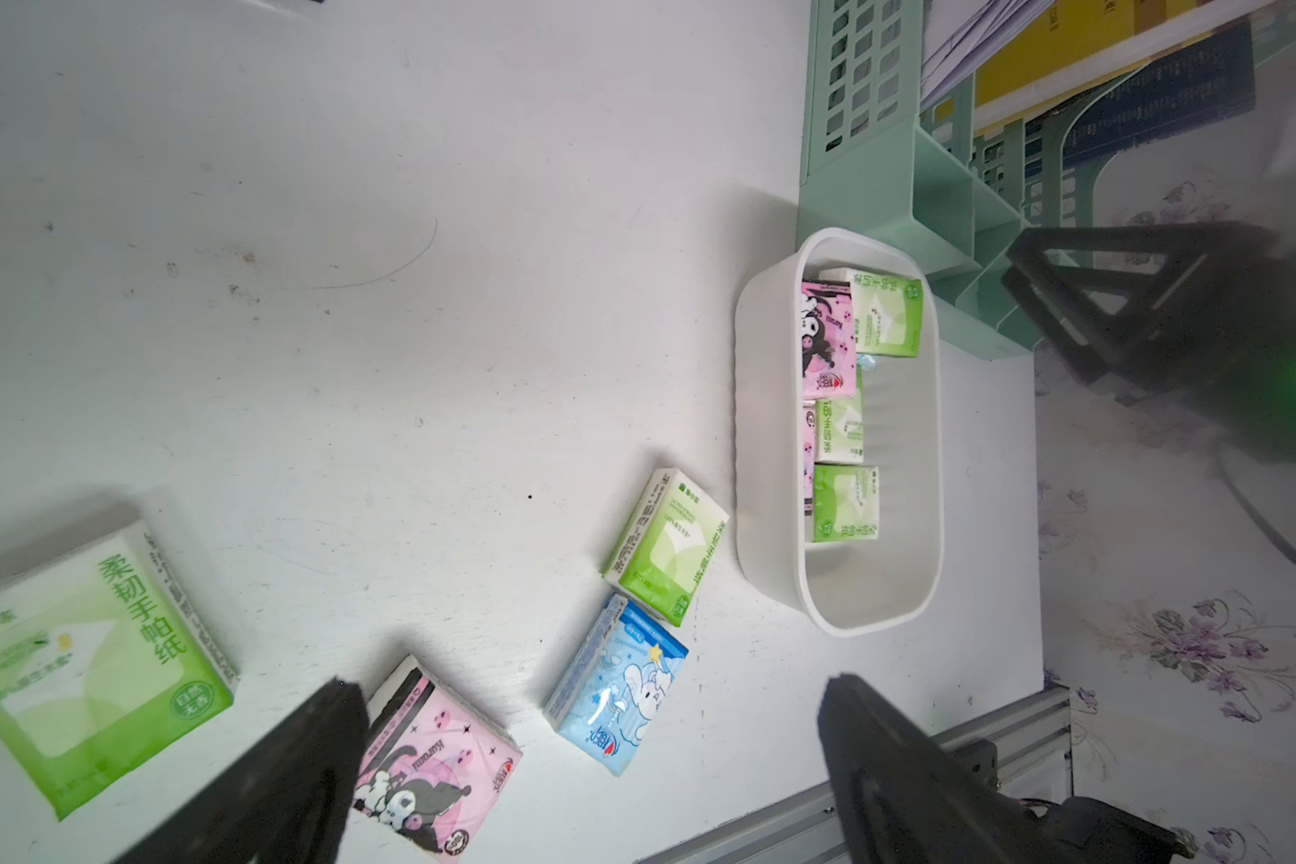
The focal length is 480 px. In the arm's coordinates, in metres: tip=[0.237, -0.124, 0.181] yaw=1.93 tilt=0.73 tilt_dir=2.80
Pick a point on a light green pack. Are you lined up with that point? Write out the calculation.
Light green pack: at (83, 658)
Spot straight below the gripper: (424, 556)
Offset right in the picture: about -0.115 m
Offset up in the picture: about -0.017 m
Picture right, in the arm's axes = (cos(yaw), sin(yaw)) = (cos(1.93), sin(1.93)) = (-0.352, 0.936)
Picture up, in the arm's axes = (-sin(yaw), cos(yaw)) = (-0.936, -0.352)
Move = offset right * picture right + offset up * picture up = -0.115 * (-0.352, 0.936) + (-0.017) * (-0.936, -0.352) = (0.056, -0.102) m
New position = tip + move = (0.237, -0.124) + (0.056, -0.102) = (0.293, -0.226) m
Distance to move = sqrt(0.056^2 + (-0.102)^2) = 0.116 m
Lined up (within 0.02 m)? 0.116 >= 0.02, so no
